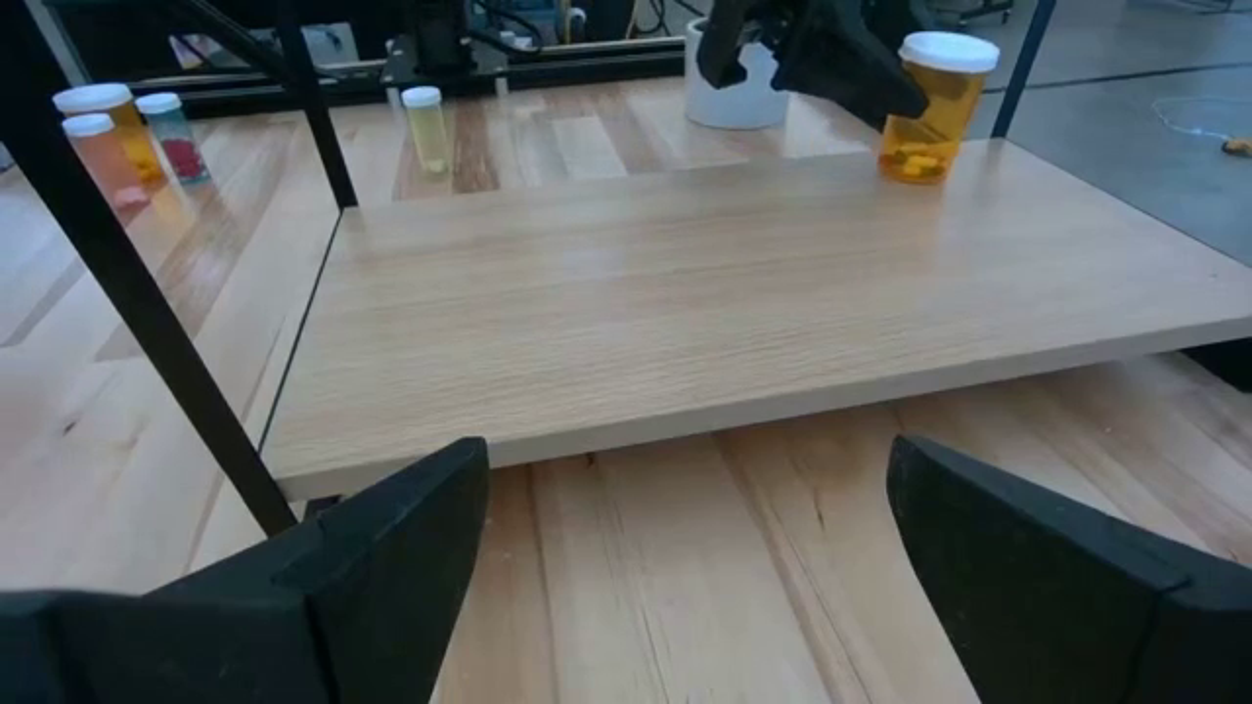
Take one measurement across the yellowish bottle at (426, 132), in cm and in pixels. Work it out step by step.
True span ~ 6.6 cm
Edge pixels: (419, 86), (433, 173)
Span in the image = sqrt((433 - 419)**2 + (173 - 86)**2) = 88 px
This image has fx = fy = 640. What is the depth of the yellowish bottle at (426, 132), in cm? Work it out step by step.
Depth = focal length * true span / span in the image = 640 * 6.6 / 88 = 48.0 cm
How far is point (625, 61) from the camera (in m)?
0.71
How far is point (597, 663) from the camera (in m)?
0.20
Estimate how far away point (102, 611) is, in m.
0.04
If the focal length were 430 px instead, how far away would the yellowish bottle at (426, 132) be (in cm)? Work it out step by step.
Depth = focal length * true span / span in the image = 430 * 6.6 / 88 = 32.2 cm
